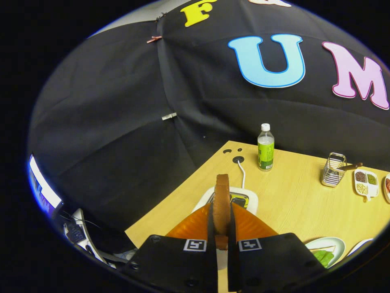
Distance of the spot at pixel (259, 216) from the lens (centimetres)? 31.3cm.
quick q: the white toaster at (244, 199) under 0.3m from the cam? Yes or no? Yes.
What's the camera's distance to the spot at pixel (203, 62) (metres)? 0.600m.
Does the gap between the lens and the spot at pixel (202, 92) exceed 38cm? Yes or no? Yes.
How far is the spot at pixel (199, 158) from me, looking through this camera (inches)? 39.6in.
